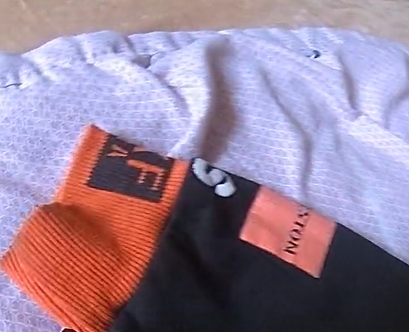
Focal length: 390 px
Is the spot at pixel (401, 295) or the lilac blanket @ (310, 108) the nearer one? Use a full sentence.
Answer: Comparing the spot at pixel (401, 295) with the lilac blanket @ (310, 108), the nearer to the camera is the spot at pixel (401, 295).
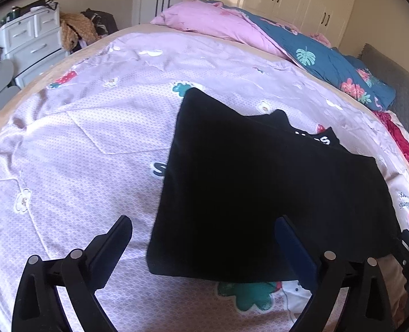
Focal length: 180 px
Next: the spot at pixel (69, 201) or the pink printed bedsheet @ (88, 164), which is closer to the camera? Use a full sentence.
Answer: Looking at the spot at pixel (69, 201) and the pink printed bedsheet @ (88, 164), the camera sits closer to the spot at pixel (69, 201).
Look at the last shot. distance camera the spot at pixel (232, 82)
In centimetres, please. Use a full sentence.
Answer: The depth of the spot at pixel (232, 82) is 34.8 cm.
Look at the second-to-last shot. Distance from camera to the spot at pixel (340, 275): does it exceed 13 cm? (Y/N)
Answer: Y
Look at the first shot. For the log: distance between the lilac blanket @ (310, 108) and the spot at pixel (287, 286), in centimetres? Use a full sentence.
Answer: The distance of the lilac blanket @ (310, 108) from the spot at pixel (287, 286) is about 12.6 cm.
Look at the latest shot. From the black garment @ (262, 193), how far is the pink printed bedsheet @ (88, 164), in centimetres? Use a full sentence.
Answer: The 3D distance between the black garment @ (262, 193) and the pink printed bedsheet @ (88, 164) comes to 19.2 cm.
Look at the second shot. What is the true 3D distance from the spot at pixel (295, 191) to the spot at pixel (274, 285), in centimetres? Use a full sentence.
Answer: The Euclidean distance from the spot at pixel (295, 191) to the spot at pixel (274, 285) measures 10.9 cm.
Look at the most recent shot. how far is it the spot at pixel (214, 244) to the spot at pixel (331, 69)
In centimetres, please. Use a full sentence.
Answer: distance from the spot at pixel (214, 244) to the spot at pixel (331, 69) is roughly 107.9 cm
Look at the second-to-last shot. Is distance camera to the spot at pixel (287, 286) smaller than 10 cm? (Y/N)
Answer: N
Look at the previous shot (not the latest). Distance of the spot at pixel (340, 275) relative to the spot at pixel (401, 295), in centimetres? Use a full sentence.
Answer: From the spot at pixel (401, 295) to the spot at pixel (340, 275) it is 3.6 cm.
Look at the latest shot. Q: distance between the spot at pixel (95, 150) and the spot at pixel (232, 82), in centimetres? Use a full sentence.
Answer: Going straight from the spot at pixel (95, 150) to the spot at pixel (232, 82) covers 30.1 cm.
